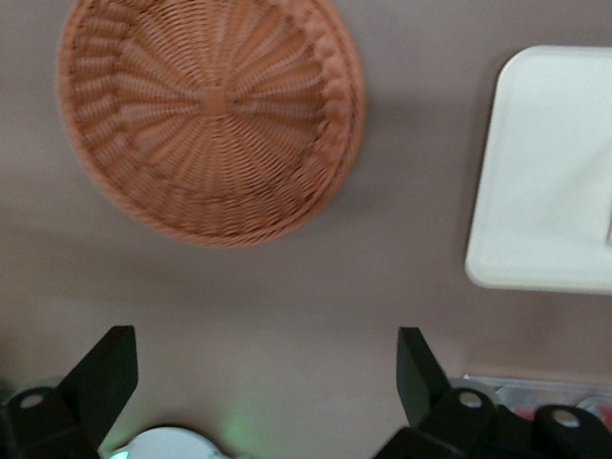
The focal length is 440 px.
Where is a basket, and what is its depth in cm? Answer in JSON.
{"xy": [212, 79], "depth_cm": 44.4}
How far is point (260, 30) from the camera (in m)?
0.426
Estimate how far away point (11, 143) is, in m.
0.504
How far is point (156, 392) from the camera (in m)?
0.632
